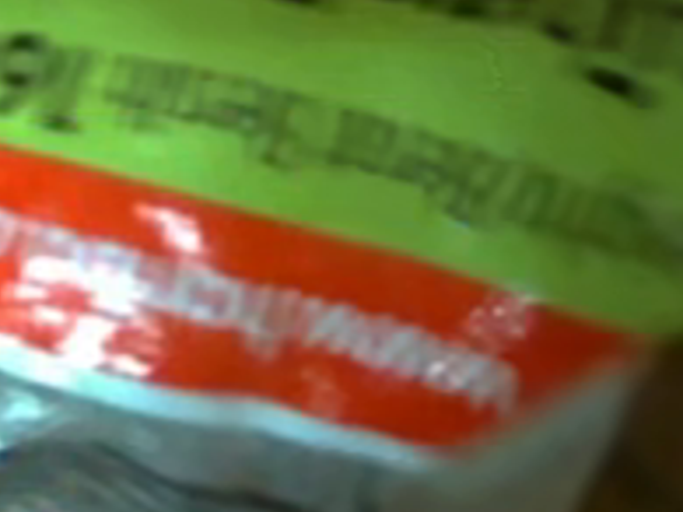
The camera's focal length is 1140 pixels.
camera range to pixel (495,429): 8.2 cm
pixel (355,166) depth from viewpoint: 7.6 cm
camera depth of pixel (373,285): 7.7 cm
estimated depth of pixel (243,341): 7.7 cm
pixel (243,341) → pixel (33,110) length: 2.1 cm
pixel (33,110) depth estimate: 7.5 cm
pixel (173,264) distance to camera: 7.6 cm
